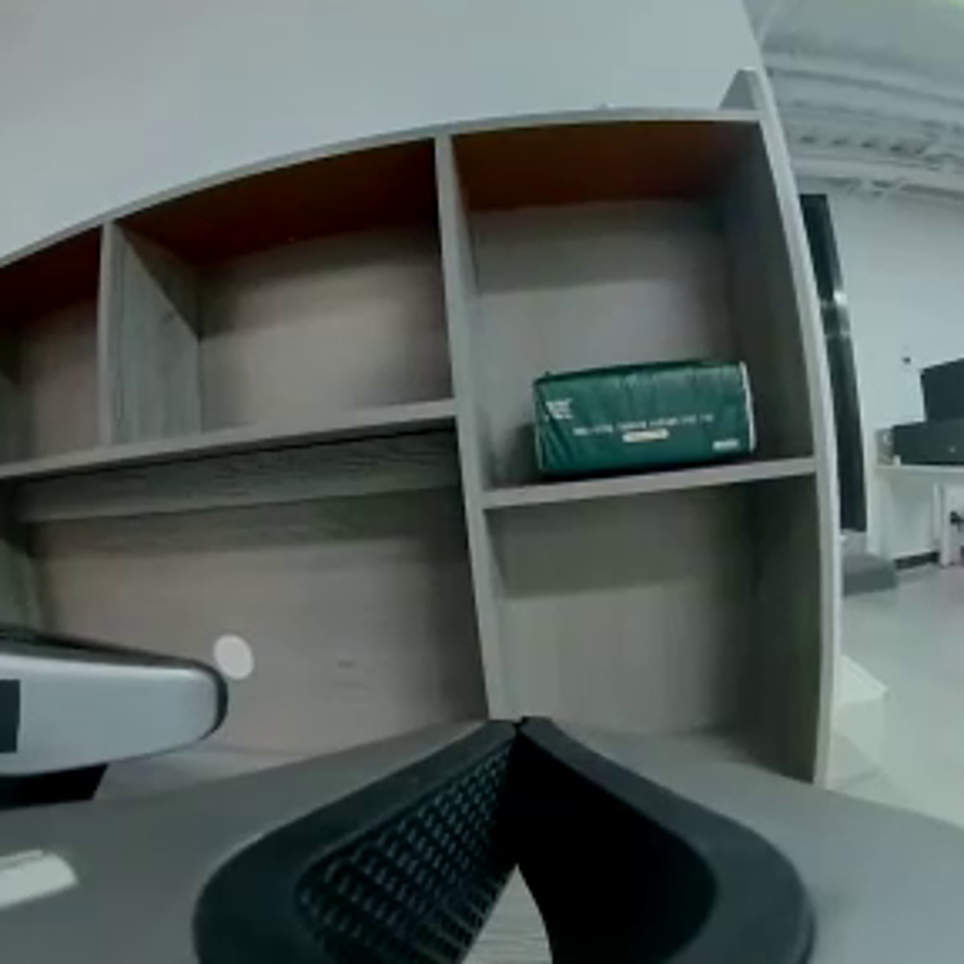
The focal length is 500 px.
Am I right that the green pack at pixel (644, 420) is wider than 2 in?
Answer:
yep
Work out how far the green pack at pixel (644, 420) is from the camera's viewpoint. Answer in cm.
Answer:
about 36 cm
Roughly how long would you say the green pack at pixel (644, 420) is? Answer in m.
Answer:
about 0.17 m
